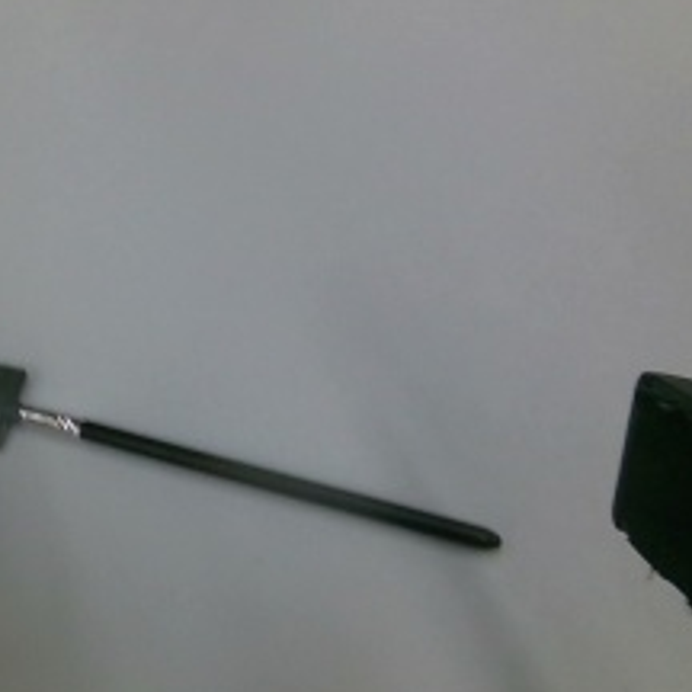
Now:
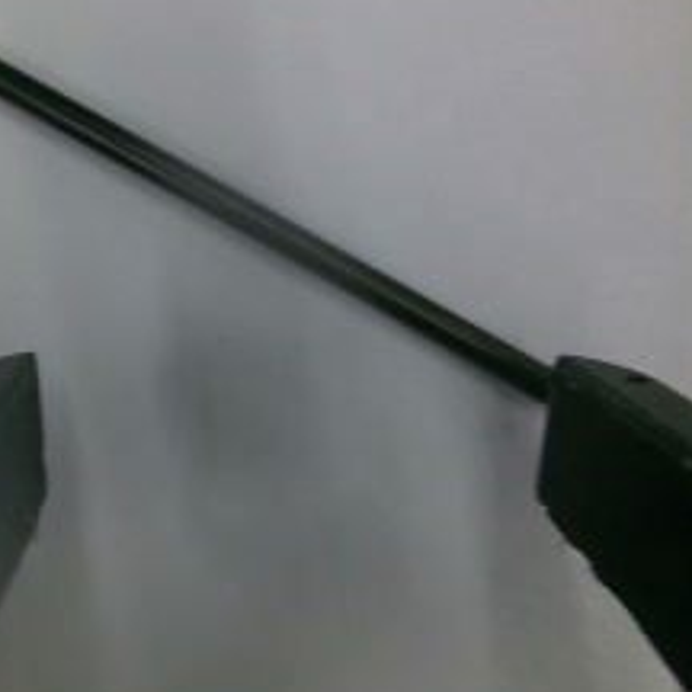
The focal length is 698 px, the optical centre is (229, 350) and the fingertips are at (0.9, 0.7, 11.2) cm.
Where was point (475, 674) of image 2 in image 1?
out of view
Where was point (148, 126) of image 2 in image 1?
[208, 446]
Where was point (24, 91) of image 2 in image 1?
[114, 437]
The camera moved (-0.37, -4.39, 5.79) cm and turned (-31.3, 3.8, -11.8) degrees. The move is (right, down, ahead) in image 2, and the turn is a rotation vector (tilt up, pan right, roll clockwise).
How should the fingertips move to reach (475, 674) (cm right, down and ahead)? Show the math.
Match in image 1: out of view, so can't triangulate
Estimated depth ≈ 12.4 cm
Right of the camera = (x - centre x) × depth / focal length = (475 - 229) × 12.4 / 698 = 4.4 cm
Down from the camera = (y - centre y) × depth / focal length = (674 - 350) × 12.4 / 698 = 5.8 cm
From the fingertips = (right, down, depth) - fingertips = (4.4, 5.8, 12.4) - (0.9, 0.7, 11.2) = (3.5, 5.1, 1.2) cm
Between the fingers? no
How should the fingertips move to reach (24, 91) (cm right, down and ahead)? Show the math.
Match in image 1: (114, 437)
Lens distortion: small
Corrected for the turn = (114, 437) rotated by (31.3, -3.8, 11.8) degrees = (77, 2)
Disparity in y = 2 - 91 = -89 px
Pixels from centre = 2 - 350 = -348 px
Depth = (focal length × move down - pixels from centre × move ahead) / disparity = (698 × (-4.39) - (-348) × 5.79) / (-89) = (-3064.22 - (-2014.92)) / (-89) = -1049.3 / (-89) = 11.8 cm
Right of the camera = (x - centre x) × depth / focal length = (24 - 229) × 11.8 / 698 = -3.5 cm
Down from the camera = (y - centre y) × depth / focal length = (91 - 350) × 11.8 / 698 = -4.4 cm
From the fingertips = (right, down, depth) - fingertips = (-3.5, -4.4, 11.8) - (0.9, 0.7, 11.2) = (-4.4, -5.1, 0.6) cm
Between the fingers? no
